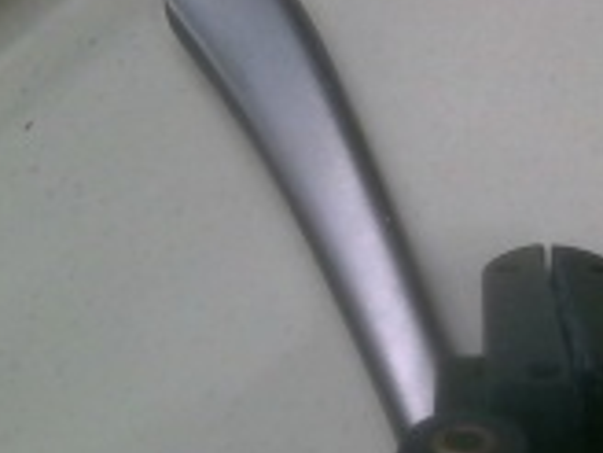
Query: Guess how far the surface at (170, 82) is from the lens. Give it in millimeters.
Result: 132
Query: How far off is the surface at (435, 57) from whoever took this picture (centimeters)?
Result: 12.7
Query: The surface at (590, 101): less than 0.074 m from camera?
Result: No
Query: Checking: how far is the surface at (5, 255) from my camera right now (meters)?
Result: 0.127
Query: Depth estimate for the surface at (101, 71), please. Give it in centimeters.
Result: 13.4
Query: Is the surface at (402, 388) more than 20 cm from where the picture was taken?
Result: No
